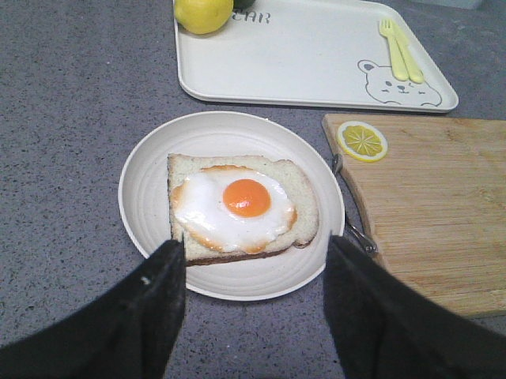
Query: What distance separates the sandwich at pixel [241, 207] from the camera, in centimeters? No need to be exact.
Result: 33 cm
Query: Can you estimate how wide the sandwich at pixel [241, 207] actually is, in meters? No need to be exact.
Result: 0.13 m
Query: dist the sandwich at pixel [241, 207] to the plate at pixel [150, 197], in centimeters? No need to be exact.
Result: 8 cm
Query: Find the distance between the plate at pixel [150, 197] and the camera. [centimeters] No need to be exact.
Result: 34 cm
